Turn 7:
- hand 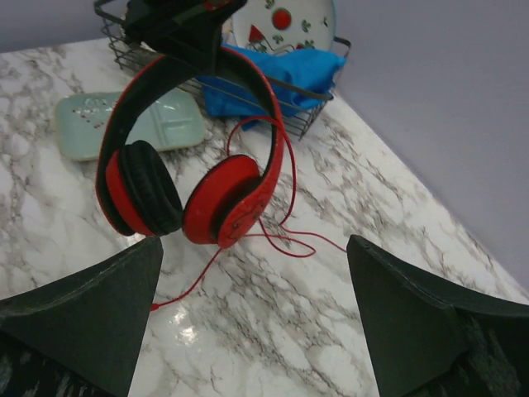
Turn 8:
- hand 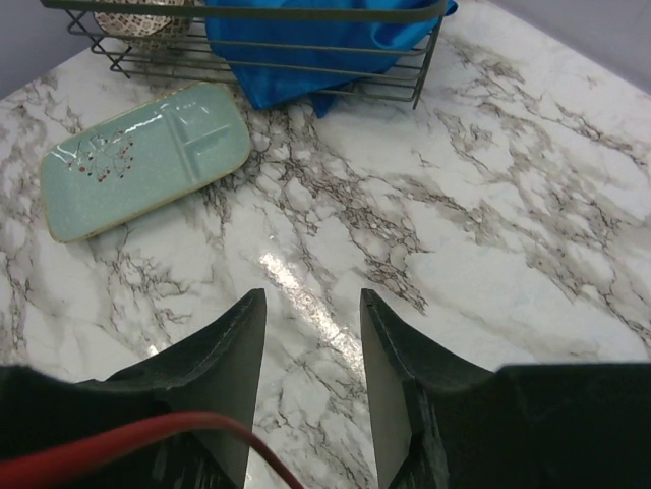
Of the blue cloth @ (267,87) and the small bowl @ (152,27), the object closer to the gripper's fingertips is the blue cloth.
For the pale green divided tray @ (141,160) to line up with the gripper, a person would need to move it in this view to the right.
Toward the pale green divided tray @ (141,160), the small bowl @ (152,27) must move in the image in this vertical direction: down.
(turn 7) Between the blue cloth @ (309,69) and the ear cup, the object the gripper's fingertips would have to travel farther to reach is the blue cloth.
